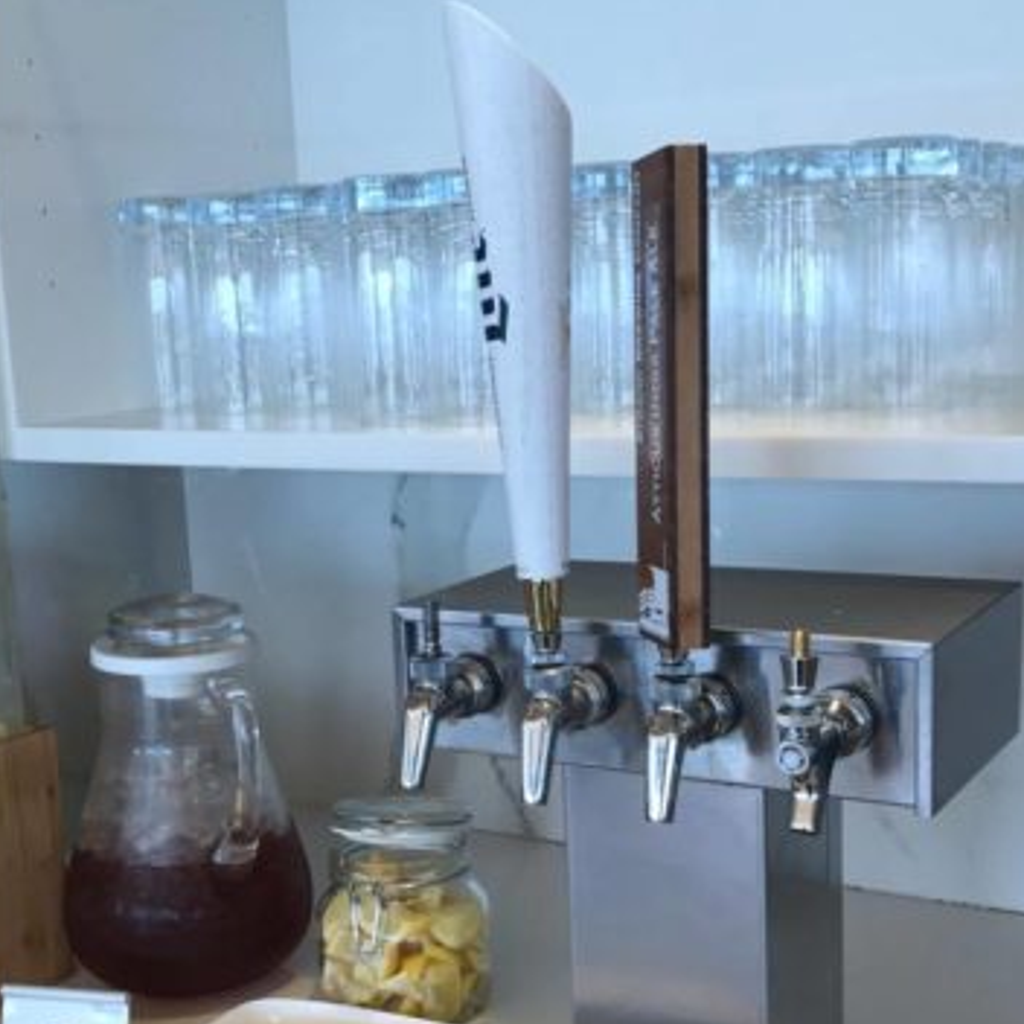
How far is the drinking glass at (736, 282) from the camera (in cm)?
116.6
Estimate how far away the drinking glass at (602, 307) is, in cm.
119.9
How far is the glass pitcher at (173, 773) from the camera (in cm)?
136.9
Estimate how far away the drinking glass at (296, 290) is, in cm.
135.4
